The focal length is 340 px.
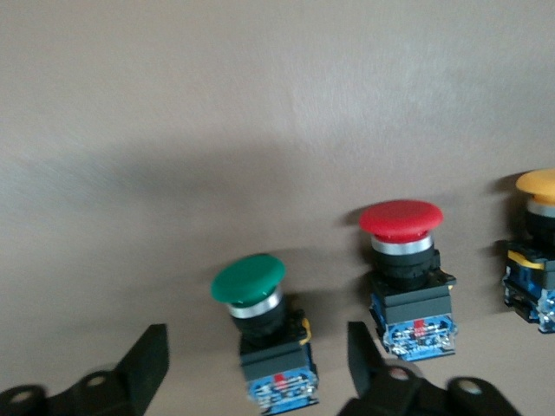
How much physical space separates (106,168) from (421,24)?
6.84 inches

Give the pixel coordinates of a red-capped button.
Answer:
(401,220)

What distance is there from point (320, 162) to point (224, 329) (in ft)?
0.362

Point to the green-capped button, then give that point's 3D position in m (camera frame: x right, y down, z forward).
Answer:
[248, 279], at (-0.015, 0.034, 0.165)

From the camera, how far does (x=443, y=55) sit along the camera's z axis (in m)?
0.164

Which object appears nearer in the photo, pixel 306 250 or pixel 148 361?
pixel 148 361

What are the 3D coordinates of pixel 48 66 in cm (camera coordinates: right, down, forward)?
(-11.3, -7.0, 16.4)

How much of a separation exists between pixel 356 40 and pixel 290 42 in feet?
0.107

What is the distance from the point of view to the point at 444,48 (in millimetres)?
163

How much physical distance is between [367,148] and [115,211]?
0.137 metres

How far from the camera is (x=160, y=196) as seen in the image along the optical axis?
17.8 centimetres

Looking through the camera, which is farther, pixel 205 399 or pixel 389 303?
pixel 205 399

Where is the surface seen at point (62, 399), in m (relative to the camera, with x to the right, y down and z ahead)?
(-0.068, 0.060, 0.105)

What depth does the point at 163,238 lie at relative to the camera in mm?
182

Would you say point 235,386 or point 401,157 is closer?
point 401,157

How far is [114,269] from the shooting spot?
0.609 ft

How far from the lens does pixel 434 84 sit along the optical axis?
167 millimetres

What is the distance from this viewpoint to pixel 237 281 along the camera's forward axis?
6.53 inches

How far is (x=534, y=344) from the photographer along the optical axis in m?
0.197
